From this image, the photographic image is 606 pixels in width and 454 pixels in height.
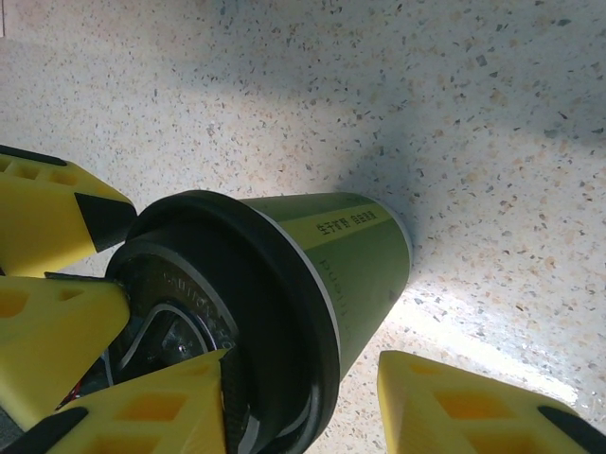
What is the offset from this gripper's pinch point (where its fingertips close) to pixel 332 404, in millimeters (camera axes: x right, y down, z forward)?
(6, 13, 9)

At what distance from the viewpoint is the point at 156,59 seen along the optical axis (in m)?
0.265

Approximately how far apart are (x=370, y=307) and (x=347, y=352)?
0.024 metres

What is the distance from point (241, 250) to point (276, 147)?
132 millimetres

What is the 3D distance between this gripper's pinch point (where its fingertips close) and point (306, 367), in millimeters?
5

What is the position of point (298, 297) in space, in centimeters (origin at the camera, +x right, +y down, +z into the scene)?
(-0.1, 1.7, 9.4)

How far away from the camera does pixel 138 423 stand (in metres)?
0.058

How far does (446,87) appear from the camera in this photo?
160 mm

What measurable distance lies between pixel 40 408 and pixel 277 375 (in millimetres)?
63

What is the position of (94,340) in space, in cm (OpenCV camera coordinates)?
(-6.0, 3.1, 10.6)

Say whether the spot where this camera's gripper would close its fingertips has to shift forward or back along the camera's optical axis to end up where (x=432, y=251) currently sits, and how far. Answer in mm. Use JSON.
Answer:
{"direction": "forward", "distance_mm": 87}

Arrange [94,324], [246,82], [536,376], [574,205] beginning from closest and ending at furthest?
[94,324] → [574,205] → [536,376] → [246,82]

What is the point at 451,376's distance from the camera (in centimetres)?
7.3

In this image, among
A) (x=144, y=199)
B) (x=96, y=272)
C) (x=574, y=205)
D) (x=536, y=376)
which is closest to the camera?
(x=574, y=205)

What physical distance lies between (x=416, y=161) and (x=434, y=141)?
1.2cm

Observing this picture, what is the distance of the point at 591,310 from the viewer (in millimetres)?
147

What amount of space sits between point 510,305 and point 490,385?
0.363 ft

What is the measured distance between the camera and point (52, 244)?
147 millimetres

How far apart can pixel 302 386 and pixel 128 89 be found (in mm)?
282

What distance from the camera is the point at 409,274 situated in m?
0.187

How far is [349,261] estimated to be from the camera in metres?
0.124

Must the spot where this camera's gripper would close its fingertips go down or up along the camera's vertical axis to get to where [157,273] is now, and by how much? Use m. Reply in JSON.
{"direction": "up", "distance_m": 0.022}

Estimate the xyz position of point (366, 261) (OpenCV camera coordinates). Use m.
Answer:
(0.023, 0.011, 0.135)

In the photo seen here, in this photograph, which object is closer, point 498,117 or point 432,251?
point 498,117

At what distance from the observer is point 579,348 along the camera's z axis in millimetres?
153

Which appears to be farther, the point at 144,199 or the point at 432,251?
the point at 144,199

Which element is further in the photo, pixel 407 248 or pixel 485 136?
pixel 407 248
